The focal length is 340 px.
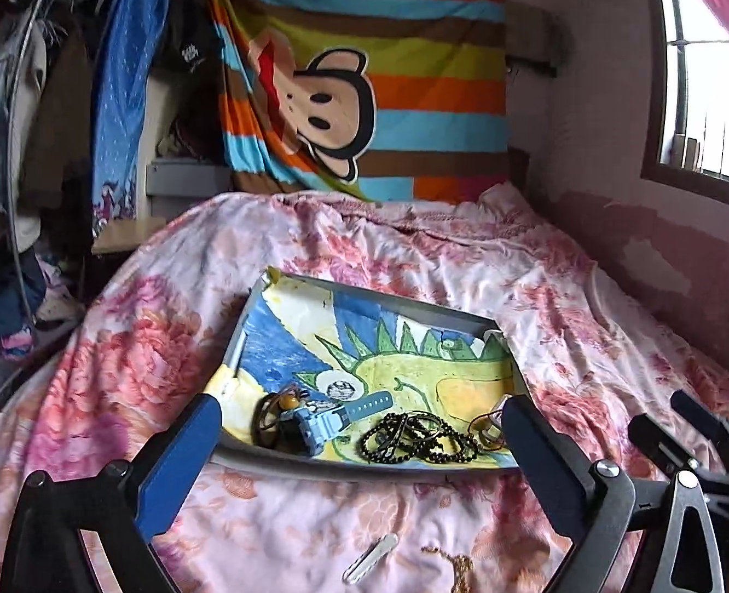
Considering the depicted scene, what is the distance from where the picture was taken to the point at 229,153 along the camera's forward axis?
106.6 centimetres

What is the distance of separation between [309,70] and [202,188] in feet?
2.38

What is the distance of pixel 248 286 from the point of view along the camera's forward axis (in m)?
0.46

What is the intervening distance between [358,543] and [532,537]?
0.538 feet

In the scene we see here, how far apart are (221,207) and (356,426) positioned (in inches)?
24.06

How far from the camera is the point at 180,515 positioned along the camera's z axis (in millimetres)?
189

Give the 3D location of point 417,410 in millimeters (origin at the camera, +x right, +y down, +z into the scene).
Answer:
(59, 127, 357)

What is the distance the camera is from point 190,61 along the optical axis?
0.91m

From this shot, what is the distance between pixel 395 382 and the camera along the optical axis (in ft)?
1.27

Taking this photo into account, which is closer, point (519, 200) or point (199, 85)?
point (199, 85)

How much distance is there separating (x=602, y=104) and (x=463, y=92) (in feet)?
2.40

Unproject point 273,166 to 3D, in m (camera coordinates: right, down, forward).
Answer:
(-0.359, -0.513, 1.232)

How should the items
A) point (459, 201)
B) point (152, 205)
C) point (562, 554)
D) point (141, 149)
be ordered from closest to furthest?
1. point (562, 554)
2. point (141, 149)
3. point (152, 205)
4. point (459, 201)

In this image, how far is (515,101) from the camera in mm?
1577

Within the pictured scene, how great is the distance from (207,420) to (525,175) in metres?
2.11

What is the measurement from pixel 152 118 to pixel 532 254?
1.64 m

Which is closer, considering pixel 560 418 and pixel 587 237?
pixel 560 418

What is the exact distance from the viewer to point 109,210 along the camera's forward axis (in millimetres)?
809

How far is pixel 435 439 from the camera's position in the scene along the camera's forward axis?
32.5 centimetres

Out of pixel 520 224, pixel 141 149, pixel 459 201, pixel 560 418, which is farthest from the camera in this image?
pixel 459 201

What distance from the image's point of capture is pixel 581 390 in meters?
0.44

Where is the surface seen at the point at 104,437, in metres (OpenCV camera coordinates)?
(-0.237, 0.127, 0.219)

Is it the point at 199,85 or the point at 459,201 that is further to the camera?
the point at 459,201
